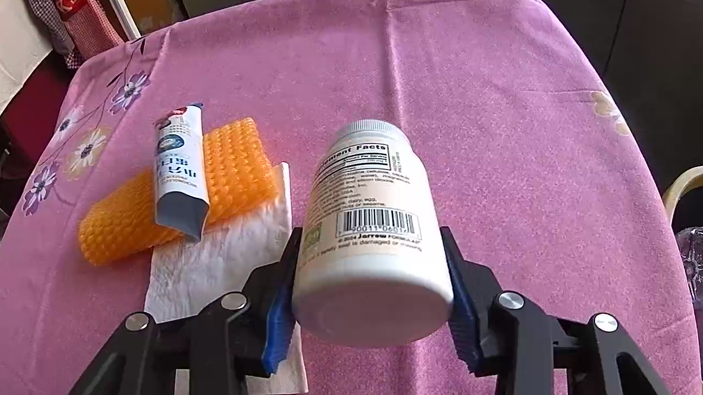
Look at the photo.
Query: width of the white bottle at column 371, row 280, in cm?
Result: In reality, the white bottle at column 371, row 280 is 4.2 cm wide.
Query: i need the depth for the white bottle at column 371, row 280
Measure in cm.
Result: The estimated depth of the white bottle at column 371, row 280 from the camera is 7.6 cm.
